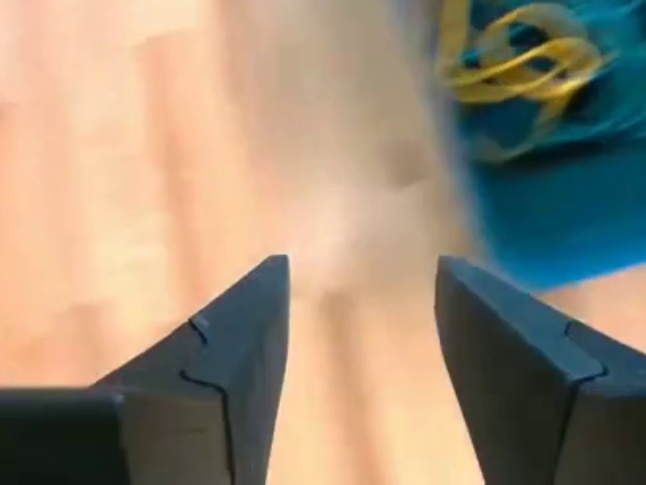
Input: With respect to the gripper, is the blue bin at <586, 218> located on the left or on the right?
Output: right
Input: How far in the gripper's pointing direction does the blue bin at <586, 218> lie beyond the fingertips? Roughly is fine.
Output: 122 millimeters
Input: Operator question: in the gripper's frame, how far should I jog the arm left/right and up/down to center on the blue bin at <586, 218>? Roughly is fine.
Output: right: 109 millimeters, down: 37 millimeters
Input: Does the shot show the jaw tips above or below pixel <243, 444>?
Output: above
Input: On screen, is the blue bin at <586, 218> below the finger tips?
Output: no
